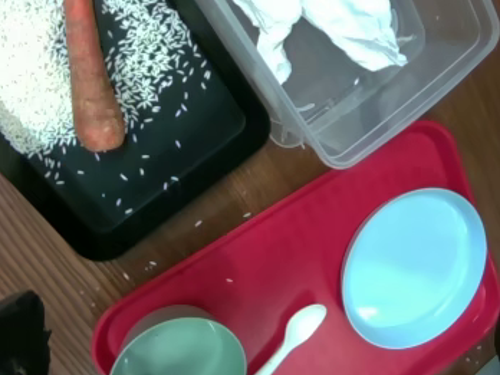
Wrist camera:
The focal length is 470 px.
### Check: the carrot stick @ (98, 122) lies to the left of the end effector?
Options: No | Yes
Yes

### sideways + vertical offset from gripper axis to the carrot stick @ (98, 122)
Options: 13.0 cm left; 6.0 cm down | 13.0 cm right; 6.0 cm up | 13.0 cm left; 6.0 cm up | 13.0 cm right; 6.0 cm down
13.0 cm left; 6.0 cm down

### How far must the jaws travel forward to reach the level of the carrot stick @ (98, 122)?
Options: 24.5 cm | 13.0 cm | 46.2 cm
24.5 cm

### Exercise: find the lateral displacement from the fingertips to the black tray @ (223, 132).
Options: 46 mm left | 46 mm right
46 mm left

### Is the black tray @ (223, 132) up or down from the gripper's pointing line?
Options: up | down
down

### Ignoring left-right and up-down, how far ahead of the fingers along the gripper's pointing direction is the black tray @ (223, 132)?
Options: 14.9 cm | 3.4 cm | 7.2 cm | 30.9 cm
30.9 cm

